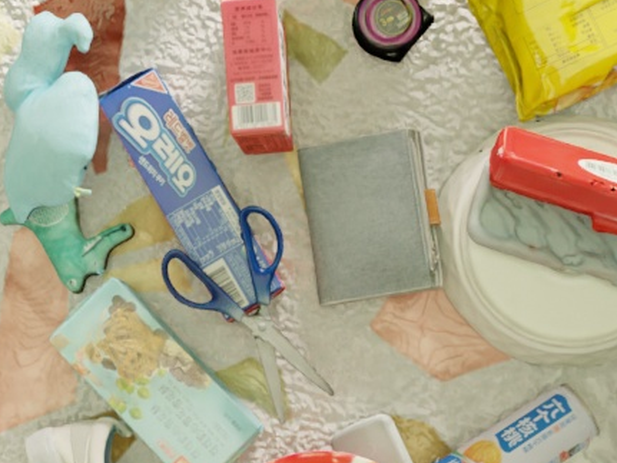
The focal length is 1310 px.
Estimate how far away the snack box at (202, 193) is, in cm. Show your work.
Opposite edges: (153, 68), (247, 314)
True size parallel to the image plane ~ 21.0 cm
Size in pixels = sqrt((247 - 153)**2 + (314 - 68)**2) = 263 px
Depth = focal length * true size / size in pixels = 1310 * 21.0 / 263 = 104.6 cm
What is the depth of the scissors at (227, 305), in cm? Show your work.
Opposite edges: (237, 218), (333, 393)
True size parallel to the image plane ~ 15.5 cm
Size in pixels = sqrt((333 - 237)**2 + (393 - 218)**2) = 200 px
Depth = focal length * true size / size in pixels = 1310 * 15.5 / 200 = 101.5 cm
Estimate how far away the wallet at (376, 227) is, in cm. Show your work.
Opposite edges: (359, 137), (383, 297)
True size parallel to the image plane ~ 13.0 cm
Size in pixels = sqrt((383 - 359)**2 + (297 - 137)**2) = 162 px
Depth = focal length * true size / size in pixels = 1310 * 13.0 / 162 = 105.1 cm
